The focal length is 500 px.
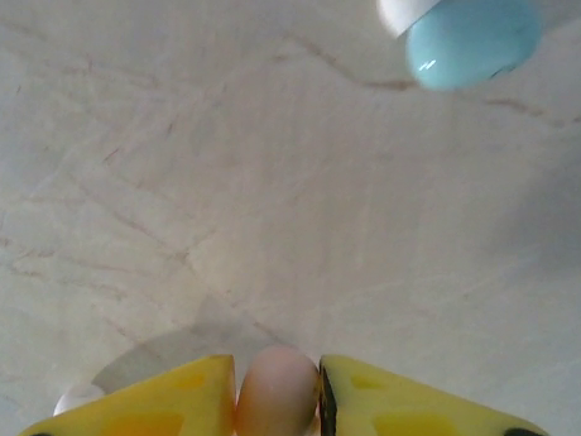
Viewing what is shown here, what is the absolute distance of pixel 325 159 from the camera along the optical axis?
10.0 centimetres

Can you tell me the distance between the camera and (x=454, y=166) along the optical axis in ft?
0.333

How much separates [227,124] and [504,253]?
0.065 meters

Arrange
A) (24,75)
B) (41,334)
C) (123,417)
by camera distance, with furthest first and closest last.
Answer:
(41,334) → (24,75) → (123,417)

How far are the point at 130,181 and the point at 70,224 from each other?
17 millimetres

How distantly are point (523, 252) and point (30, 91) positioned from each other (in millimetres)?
107

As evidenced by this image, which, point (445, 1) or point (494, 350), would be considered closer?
point (445, 1)

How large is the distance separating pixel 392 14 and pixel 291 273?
56mm

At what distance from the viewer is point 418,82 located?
9.5 cm

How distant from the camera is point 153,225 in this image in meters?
0.104

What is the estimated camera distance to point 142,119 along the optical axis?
0.316ft

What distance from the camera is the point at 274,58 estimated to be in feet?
0.305

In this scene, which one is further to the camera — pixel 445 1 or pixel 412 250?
pixel 412 250

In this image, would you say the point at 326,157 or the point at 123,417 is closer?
the point at 123,417

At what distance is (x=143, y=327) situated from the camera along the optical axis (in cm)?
11.3

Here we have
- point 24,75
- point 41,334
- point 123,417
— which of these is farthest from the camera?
point 41,334

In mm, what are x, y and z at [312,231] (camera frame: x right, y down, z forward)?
(5, 3, 106)

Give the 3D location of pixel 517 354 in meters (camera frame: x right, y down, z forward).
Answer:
(0.052, 0.031, 0.117)

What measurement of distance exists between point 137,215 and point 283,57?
0.146 ft

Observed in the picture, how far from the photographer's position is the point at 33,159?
9.9 cm

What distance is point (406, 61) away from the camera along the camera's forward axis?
0.308ft

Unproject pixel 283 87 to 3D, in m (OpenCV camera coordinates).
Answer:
(-0.001, -0.025, 0.095)

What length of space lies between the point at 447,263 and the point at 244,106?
0.055 metres
